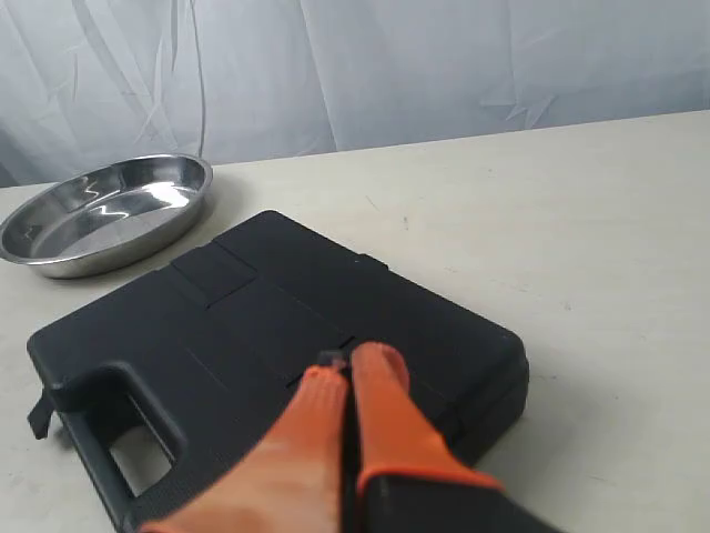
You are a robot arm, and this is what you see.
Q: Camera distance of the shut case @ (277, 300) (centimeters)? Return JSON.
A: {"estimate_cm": 34.3}
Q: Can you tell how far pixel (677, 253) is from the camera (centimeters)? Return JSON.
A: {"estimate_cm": 40.4}
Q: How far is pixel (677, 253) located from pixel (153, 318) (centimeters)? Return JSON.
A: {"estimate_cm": 37.0}
